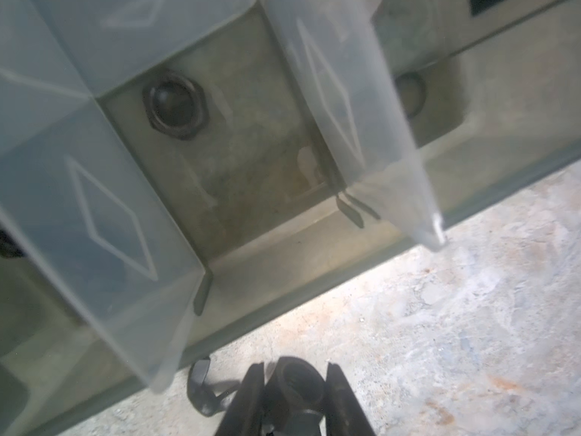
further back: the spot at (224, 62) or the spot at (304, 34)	The spot at (224, 62).
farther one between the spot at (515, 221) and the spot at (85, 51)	The spot at (515, 221).
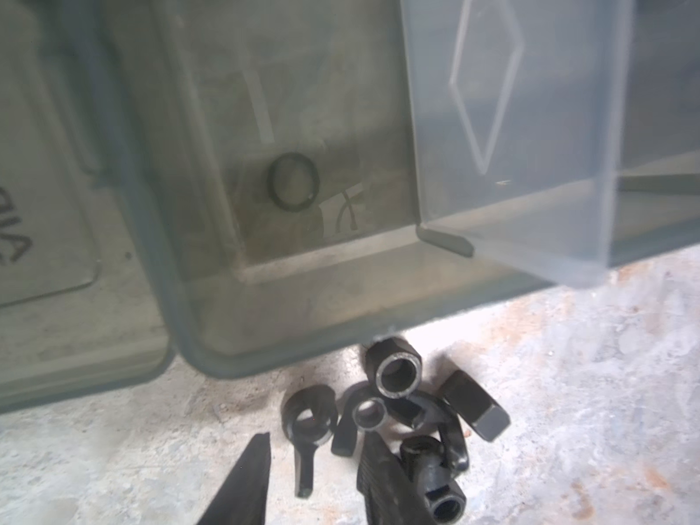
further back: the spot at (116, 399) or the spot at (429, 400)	The spot at (429, 400).
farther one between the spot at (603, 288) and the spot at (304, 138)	The spot at (603, 288).
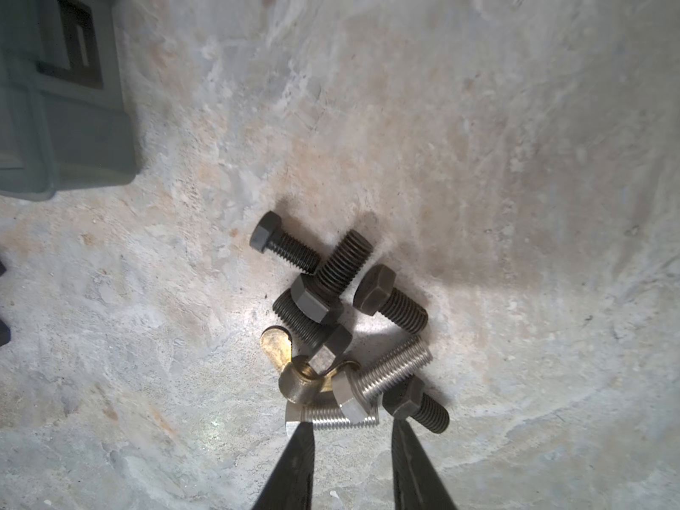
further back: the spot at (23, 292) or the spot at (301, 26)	The spot at (23, 292).
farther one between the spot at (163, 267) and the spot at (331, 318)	The spot at (163, 267).
